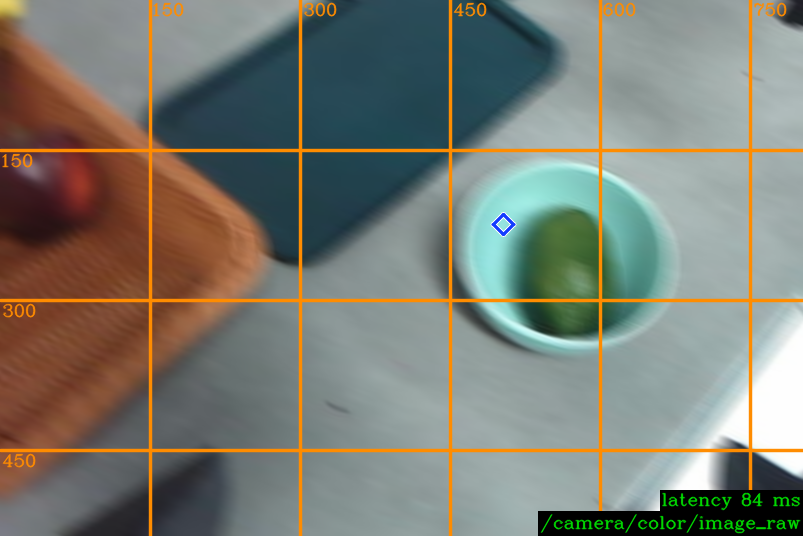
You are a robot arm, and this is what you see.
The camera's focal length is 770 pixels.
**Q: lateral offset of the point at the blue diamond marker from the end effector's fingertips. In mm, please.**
16 mm right.

